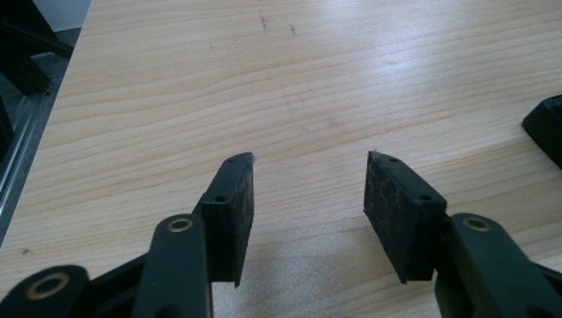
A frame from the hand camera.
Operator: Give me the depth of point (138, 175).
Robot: 14.9 centimeters
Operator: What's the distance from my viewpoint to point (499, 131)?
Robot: 15.2 centimeters
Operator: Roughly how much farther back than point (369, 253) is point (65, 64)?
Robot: 109.6 centimeters
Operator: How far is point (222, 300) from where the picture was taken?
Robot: 11.1 centimeters
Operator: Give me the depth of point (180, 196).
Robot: 14.0 centimeters
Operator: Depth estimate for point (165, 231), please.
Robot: 6.6 centimeters
